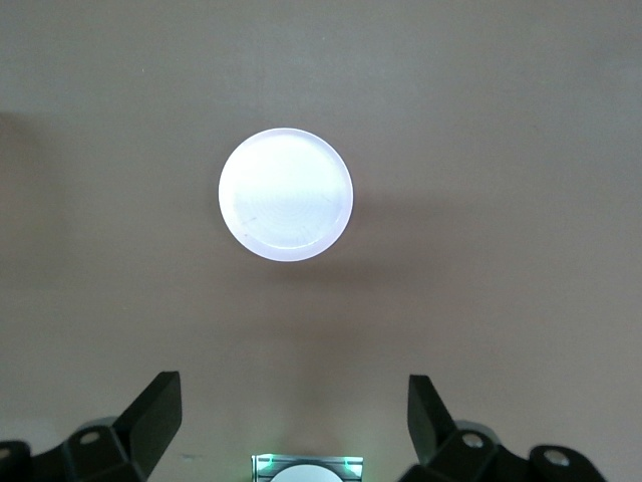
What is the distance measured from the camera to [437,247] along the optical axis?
57.2cm

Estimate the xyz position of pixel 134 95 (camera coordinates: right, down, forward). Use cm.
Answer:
(-25.3, -19.7, 51.7)

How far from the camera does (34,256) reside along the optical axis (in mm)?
581

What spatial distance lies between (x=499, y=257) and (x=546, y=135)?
0.182 m

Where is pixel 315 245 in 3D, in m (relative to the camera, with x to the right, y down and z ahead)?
(-0.012, 0.004, 0.563)

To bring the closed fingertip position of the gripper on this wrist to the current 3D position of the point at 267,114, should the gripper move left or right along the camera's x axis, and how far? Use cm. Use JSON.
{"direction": "left", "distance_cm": 6.5}

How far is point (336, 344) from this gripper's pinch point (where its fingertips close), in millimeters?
466

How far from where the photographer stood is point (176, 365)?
0.631 metres

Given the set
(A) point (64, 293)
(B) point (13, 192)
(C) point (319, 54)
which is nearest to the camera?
(C) point (319, 54)

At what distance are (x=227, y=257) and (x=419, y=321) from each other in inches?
12.27

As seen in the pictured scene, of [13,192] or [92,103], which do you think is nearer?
[92,103]

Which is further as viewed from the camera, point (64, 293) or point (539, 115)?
point (64, 293)

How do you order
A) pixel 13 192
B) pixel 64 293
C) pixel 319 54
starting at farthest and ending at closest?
pixel 64 293, pixel 13 192, pixel 319 54

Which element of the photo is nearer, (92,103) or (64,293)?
(92,103)

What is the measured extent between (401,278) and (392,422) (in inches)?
10.33

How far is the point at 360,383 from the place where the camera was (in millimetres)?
637

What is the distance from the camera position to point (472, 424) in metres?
0.658

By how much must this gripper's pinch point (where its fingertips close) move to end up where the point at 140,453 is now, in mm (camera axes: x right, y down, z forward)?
(-45, 5, -46)

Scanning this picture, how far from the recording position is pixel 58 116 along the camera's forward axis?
52.5 centimetres

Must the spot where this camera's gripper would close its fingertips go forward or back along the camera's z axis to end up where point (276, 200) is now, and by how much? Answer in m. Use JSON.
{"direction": "forward", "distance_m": 0.389}

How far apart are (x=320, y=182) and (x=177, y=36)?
0.863 feet

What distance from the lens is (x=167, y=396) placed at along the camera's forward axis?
136 millimetres

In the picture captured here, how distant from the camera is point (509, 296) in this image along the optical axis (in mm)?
593

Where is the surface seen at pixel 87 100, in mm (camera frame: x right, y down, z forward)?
(-318, -191, 519)

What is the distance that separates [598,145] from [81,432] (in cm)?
64.3

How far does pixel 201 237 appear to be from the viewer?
571 mm

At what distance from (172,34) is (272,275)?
1.151 feet
